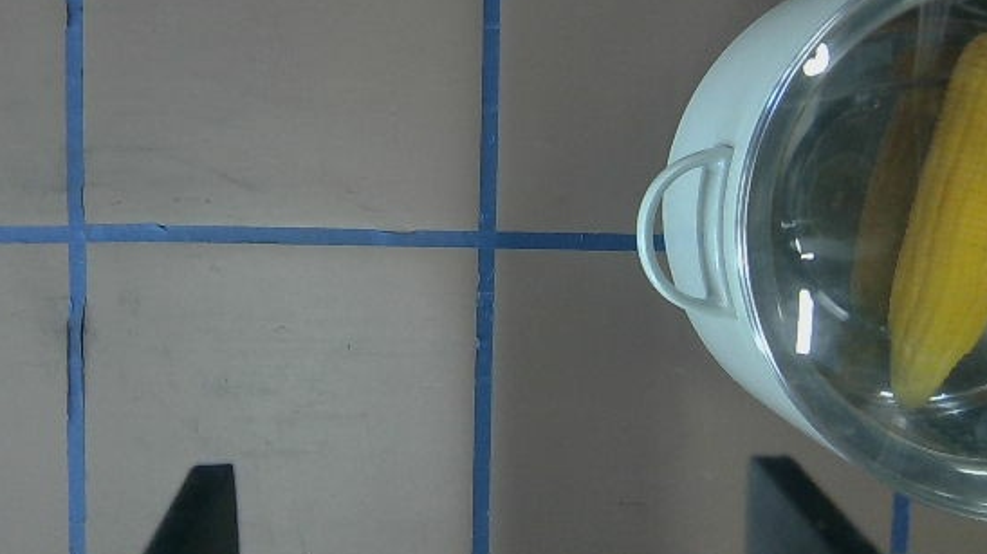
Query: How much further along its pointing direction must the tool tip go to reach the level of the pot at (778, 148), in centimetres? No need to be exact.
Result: 19
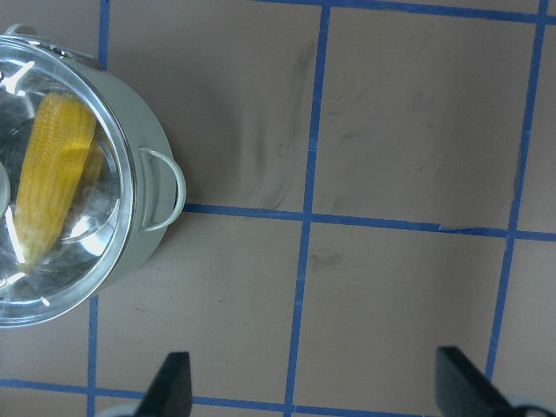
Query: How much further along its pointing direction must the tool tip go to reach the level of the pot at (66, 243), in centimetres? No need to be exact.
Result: 24
